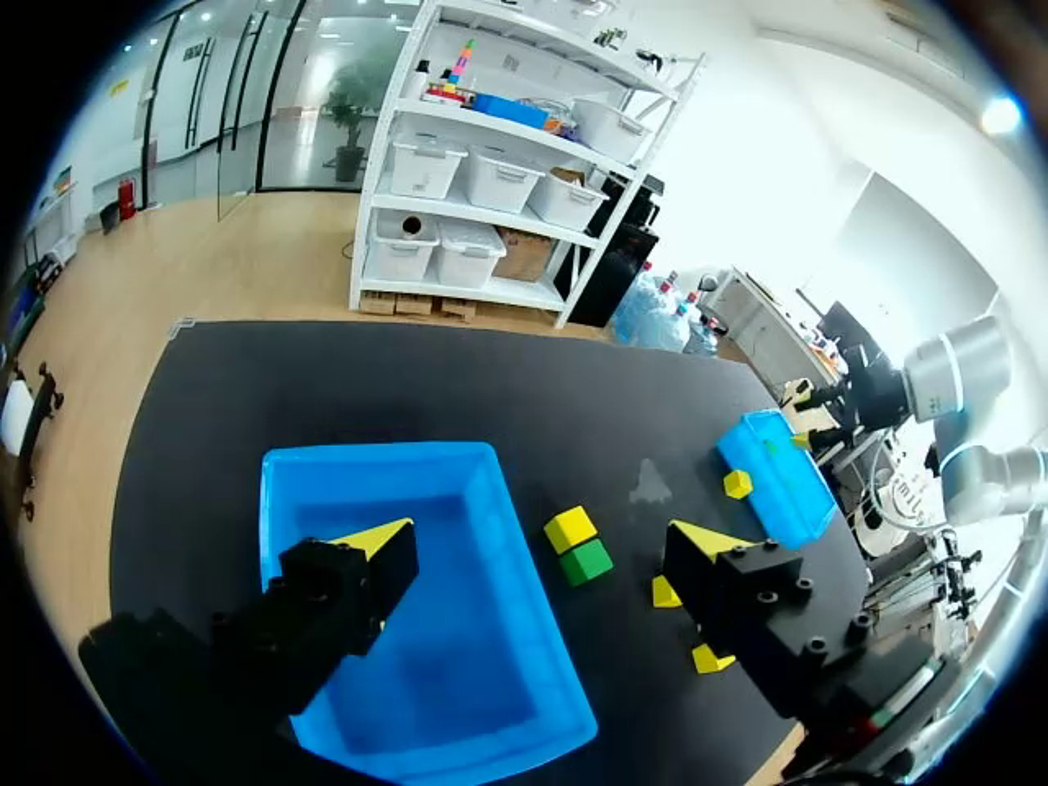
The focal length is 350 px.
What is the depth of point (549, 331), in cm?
185.5
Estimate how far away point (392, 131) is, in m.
1.074
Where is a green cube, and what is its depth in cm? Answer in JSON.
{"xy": [587, 560], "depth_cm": 26.6}
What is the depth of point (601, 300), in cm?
193.0
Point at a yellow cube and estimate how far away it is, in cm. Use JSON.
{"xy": [569, 528], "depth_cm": 28.0}
